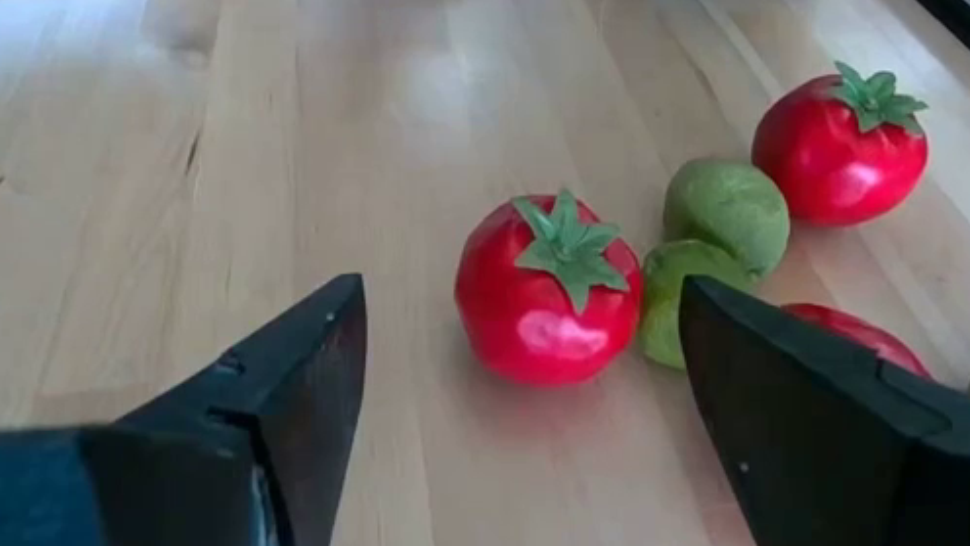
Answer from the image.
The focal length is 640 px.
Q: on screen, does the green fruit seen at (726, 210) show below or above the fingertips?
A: above
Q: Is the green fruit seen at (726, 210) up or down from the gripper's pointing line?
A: down
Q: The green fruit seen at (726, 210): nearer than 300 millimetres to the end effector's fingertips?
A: yes
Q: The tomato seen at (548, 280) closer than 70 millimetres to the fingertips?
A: no
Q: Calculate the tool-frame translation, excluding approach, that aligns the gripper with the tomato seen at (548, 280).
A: 16 millimetres to the right; 41 millimetres down
